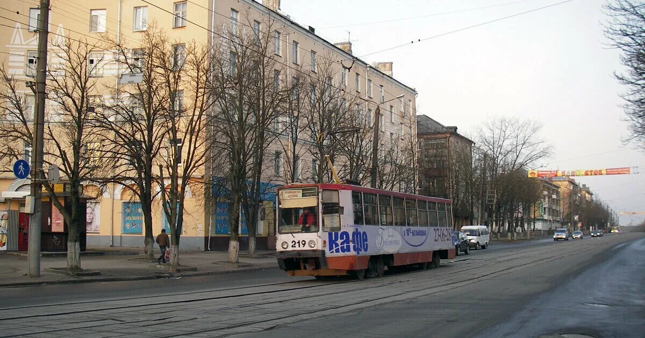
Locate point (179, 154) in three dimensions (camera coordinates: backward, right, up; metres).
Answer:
(-28.34, -6.86, 0.71)

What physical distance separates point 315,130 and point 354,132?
3564mm

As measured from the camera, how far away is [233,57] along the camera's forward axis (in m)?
32.4

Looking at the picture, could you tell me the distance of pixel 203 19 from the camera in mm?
37688

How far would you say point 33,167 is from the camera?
19.1 meters

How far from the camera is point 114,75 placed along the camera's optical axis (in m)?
40.6

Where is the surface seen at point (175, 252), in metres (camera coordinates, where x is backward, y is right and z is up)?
(-24.91, -6.21, -3.55)

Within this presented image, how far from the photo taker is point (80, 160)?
26016 mm

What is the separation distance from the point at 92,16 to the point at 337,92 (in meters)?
18.3

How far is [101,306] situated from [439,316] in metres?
6.97

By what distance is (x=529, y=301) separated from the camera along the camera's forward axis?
45.3ft

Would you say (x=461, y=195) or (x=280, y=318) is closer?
(x=280, y=318)

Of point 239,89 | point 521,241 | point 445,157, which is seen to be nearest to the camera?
point 239,89

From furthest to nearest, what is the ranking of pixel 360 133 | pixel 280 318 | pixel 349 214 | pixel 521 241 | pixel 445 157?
pixel 521 241 → pixel 445 157 → pixel 360 133 → pixel 349 214 → pixel 280 318

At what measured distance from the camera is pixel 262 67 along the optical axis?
3017cm

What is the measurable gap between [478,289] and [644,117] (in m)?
9.97

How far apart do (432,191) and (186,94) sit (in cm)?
3105

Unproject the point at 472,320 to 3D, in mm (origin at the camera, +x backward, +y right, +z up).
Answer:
(-10844, 2754, -2793)

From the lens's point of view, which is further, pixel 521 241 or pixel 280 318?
pixel 521 241

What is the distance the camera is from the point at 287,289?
55.8 feet

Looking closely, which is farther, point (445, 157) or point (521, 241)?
point (521, 241)

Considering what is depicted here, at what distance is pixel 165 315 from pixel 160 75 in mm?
18635

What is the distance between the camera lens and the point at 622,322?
435 inches
